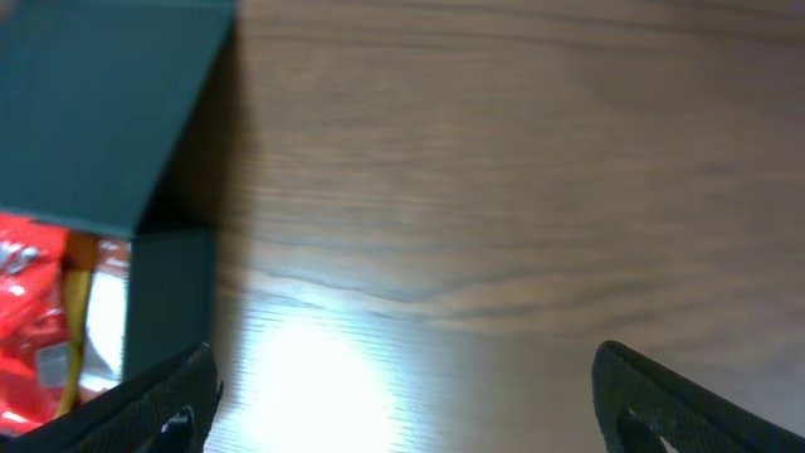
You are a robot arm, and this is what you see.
[INFO] lateral gap from the gripper to the lid: Left 8.1 in.
[INFO] forward distance from the fingertips along the tool axis to the lid: 9.1 in.
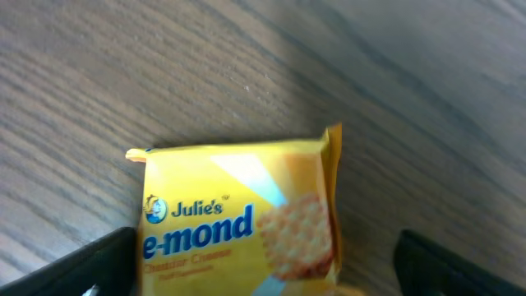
[INFO] lateral gap from the gripper to the yellow packet: Left 0.3 in.
